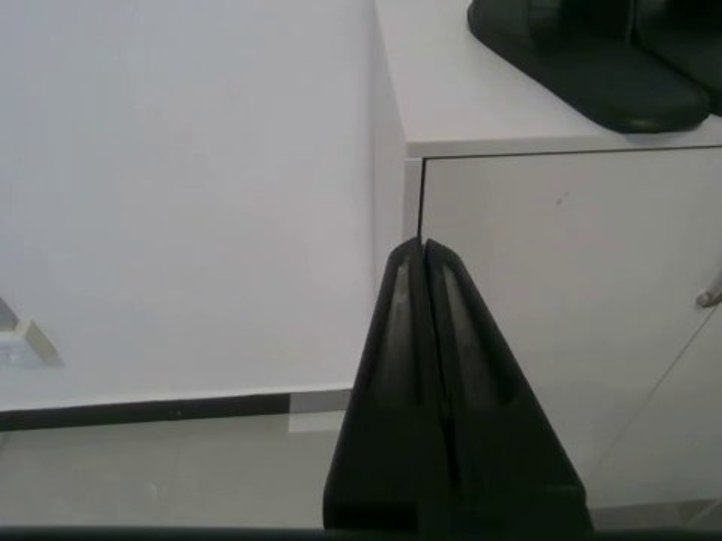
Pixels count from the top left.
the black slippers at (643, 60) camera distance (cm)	27.0
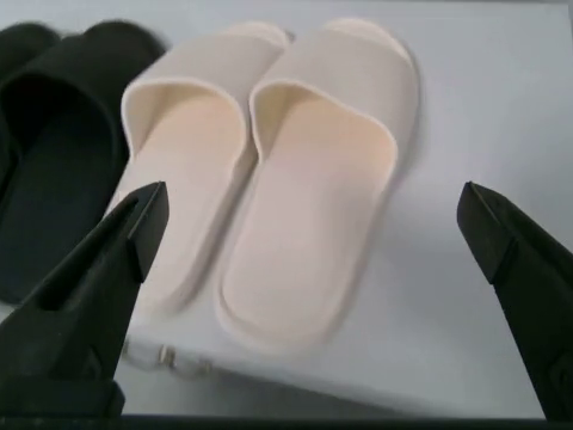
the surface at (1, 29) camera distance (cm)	37.2
